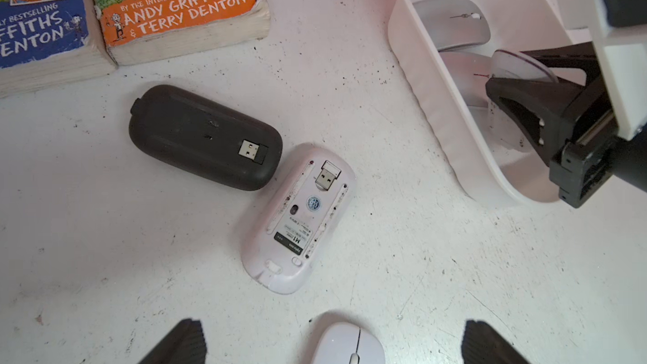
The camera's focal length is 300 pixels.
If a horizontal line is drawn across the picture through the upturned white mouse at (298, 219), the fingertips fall below it.
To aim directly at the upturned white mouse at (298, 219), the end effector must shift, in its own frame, down.
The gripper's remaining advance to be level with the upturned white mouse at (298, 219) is 128 mm.
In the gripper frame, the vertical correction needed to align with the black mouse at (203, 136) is 2 mm up.
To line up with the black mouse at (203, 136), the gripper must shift left.
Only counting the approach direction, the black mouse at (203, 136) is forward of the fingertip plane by 154 mm.
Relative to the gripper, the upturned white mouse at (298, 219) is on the left.
